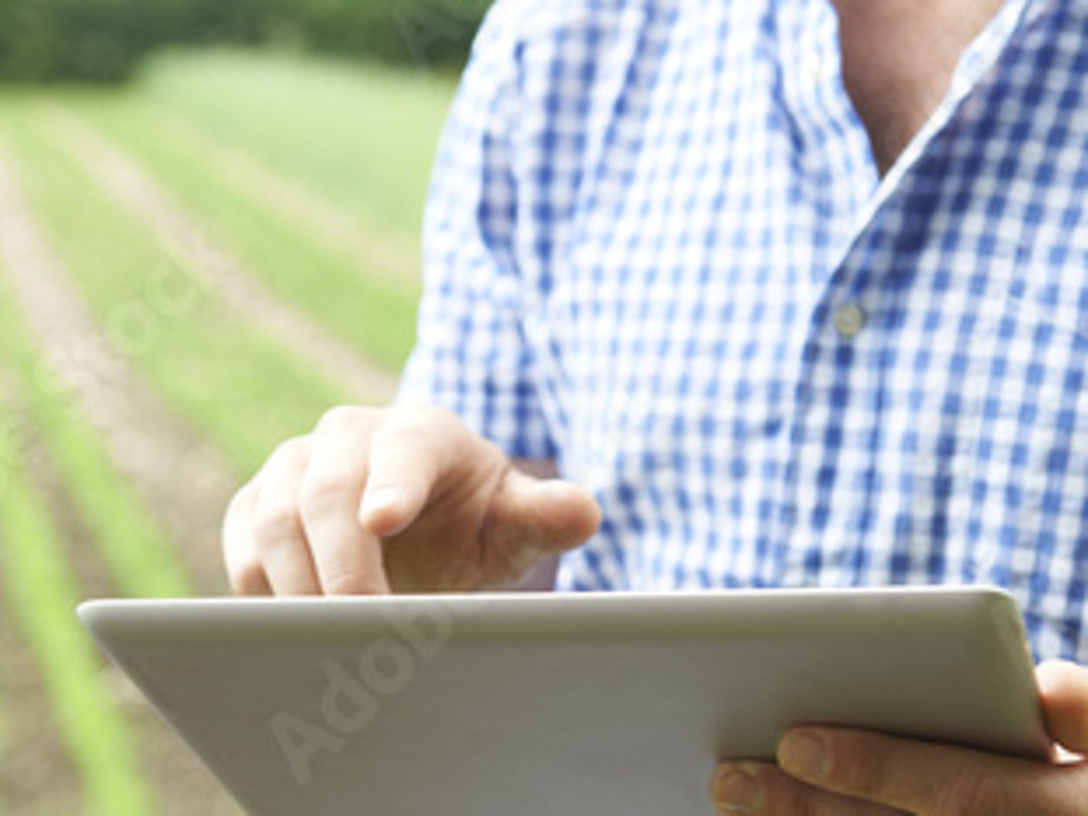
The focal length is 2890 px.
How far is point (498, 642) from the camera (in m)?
0.71
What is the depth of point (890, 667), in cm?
69.6
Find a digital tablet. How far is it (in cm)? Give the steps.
Position in the image: (554, 709)
Endpoints: (169, 723), (1030, 688)
Size in pixels = sqrt((1030 - 169)^2 + (723 - 688)^2) = 862 px
True size: about 22.1 cm
Distance from the camera = focal length * true size / size in pixels = 2890 * 22.1 / 862 = 74.1 cm
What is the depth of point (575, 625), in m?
0.70
